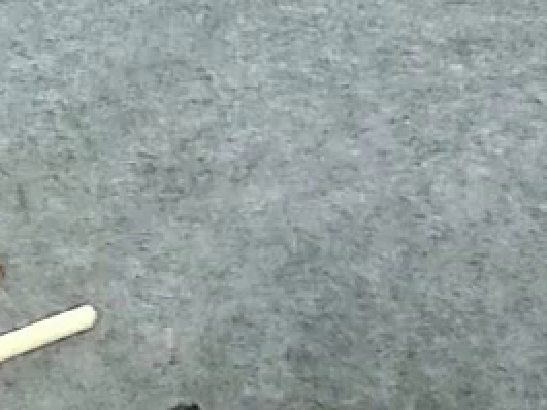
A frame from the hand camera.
true distance the spot at <512, 355> to the spot at <110, 143>:
11.0 cm
the spot at <279, 310> distance from the spot at <269, 396>:
2.1 cm
the spot at <405, 324> to the spot at <155, 272> dist:
5.7 cm
the spot at <279, 310> distance from viewpoint:
20.8 cm
